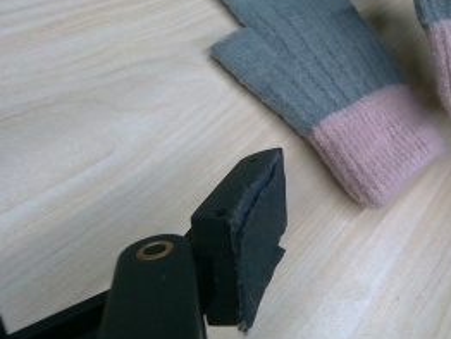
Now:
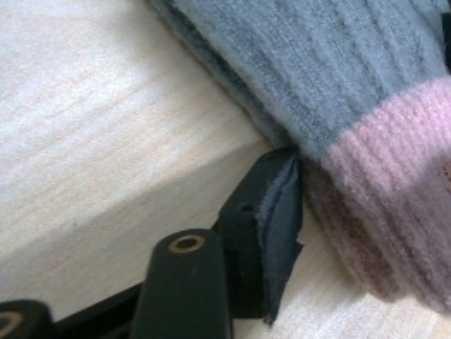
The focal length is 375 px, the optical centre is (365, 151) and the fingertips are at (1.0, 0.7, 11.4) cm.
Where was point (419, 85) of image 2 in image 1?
[376, 87]
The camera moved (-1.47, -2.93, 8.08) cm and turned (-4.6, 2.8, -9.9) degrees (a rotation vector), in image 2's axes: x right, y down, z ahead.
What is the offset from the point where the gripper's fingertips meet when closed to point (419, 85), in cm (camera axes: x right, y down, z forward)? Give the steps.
Same point in image 1: (376, 87)
Lens distortion: small
Without the rotation = (376, 87) rotated by (4.6, -2.8, 9.9) degrees = (371, 57)
Shift in x = 371 − 419 = -48 px
Pixels from centre = 371 − 365 = 6 px
Depth = (focal length × move right − pixels from centre × move ahead) / shift = (375 × (-1.47) − 6 × 8.08) / (-48) = (-551.25 − 48.48) / (-48) = -599.73 / (-48) = 12.5 cm
Right of the camera = (x − centre x) × depth / focal length = (419 − 365) × 12.5 / 375 = 1.8 cm
Down from the camera = (y − centre y) × depth / focal length = (85 − 151) × 12.5 / 375 = -2.2 cm
Offset = (right, down, depth) − fingertips = (1.8, -2.2, 12.5) − (1.0, 0.7, 11.4) = (0.8, -2.9, 1.1) cm
If I closed now, would that point be between the fingertips? no
